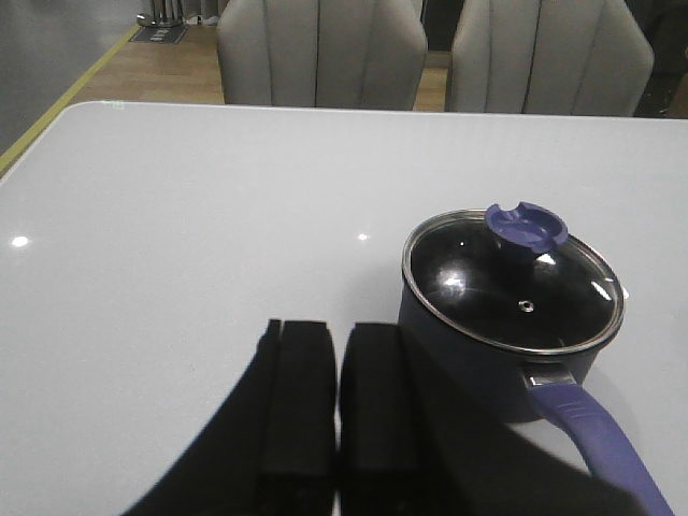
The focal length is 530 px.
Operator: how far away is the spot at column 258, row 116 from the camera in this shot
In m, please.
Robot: about 0.846 metres
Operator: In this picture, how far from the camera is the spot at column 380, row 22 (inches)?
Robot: about 48.2 inches
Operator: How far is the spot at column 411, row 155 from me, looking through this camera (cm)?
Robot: about 77.2 centimetres
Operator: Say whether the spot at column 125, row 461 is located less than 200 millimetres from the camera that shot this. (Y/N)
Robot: N
